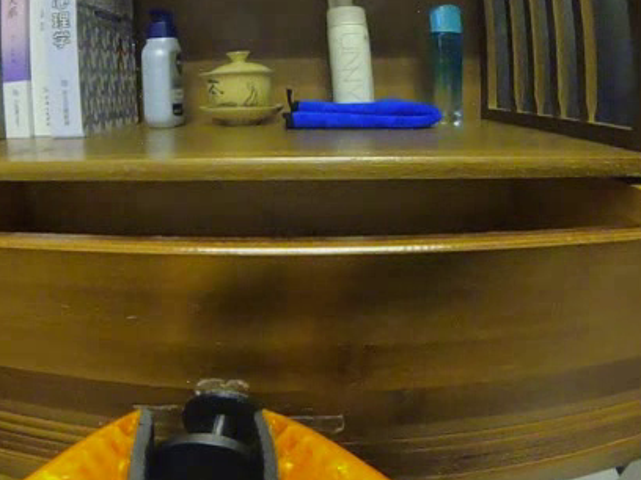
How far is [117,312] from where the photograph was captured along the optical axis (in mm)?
149

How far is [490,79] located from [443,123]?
4.90 inches

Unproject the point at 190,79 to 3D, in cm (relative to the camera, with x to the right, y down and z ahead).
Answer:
(-15.5, -22.9, 59.3)

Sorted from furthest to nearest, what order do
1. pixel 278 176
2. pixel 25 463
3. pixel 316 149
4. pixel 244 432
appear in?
pixel 316 149
pixel 278 176
pixel 25 463
pixel 244 432

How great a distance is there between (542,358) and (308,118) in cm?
34.5

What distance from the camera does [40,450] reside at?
0.169 meters

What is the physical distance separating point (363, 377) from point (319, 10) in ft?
1.834

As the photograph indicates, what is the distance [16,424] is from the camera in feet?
0.540

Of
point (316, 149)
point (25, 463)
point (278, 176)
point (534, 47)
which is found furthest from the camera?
point (534, 47)

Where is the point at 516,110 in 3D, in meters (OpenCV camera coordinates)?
(0.223, -0.155, 0.528)

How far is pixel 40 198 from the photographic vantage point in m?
0.404

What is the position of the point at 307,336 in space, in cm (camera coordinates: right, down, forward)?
(-0.3, 3.4, 15.5)

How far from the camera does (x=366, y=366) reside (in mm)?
160

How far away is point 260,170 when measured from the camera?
0.278 meters

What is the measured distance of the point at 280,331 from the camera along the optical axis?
0.154 meters

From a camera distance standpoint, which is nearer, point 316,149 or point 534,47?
point 316,149

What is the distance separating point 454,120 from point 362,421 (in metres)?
0.456

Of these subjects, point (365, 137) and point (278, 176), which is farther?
point (365, 137)

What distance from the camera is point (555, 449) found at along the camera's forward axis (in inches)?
7.25

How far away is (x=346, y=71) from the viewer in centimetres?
52.6

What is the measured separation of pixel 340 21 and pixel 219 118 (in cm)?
18.2

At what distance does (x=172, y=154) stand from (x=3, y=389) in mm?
190

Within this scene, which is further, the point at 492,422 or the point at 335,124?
the point at 335,124
